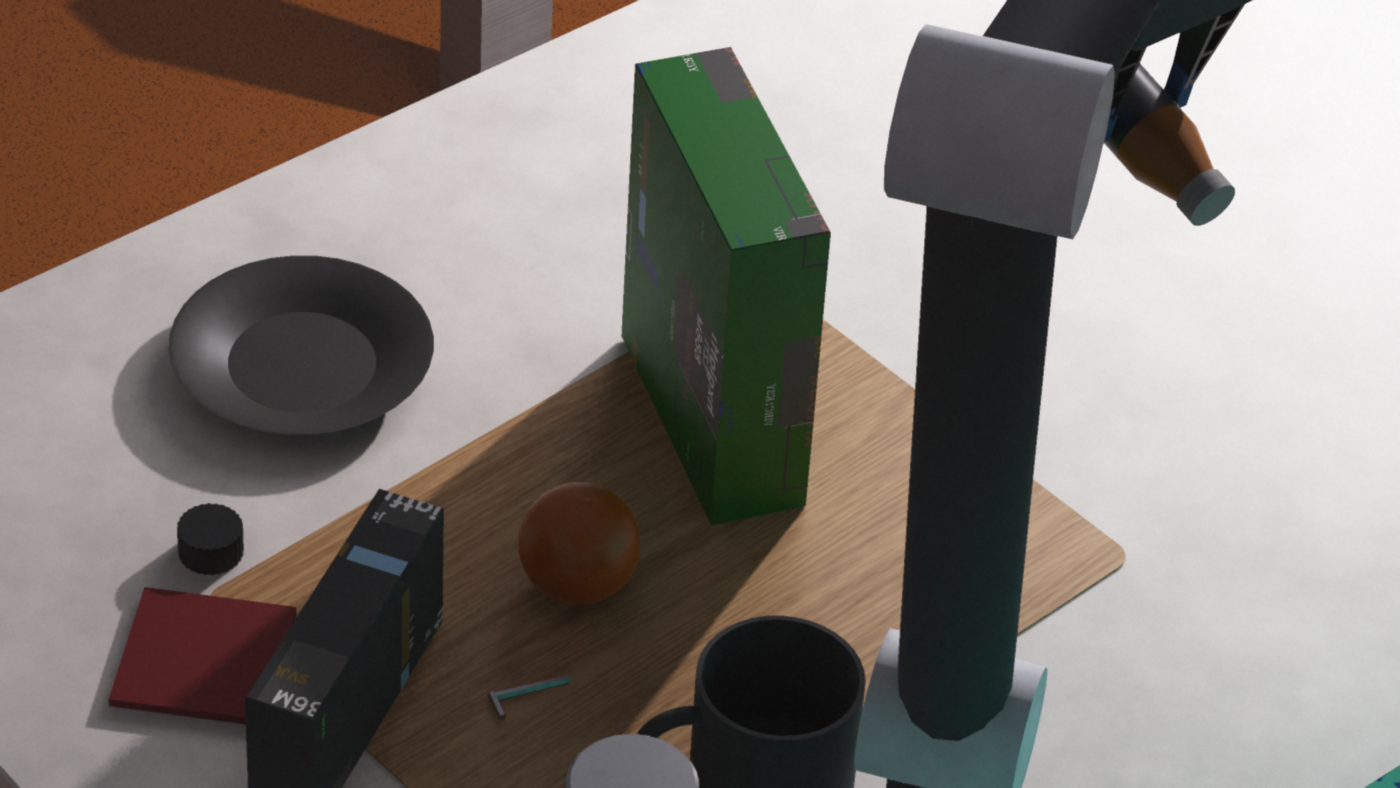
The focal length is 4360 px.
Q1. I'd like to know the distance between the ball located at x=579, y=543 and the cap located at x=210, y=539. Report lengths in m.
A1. 0.21 metres.

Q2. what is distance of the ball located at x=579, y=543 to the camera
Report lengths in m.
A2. 2.34 metres.

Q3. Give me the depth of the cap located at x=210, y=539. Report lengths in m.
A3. 2.38 metres.

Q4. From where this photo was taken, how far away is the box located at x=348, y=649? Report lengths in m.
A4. 2.23 metres.

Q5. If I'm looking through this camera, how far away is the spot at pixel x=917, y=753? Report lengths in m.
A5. 2.13 metres.

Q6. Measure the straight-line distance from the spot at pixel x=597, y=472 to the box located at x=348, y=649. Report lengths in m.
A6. 0.27 metres.

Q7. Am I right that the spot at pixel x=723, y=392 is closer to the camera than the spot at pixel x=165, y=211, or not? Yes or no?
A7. Yes.

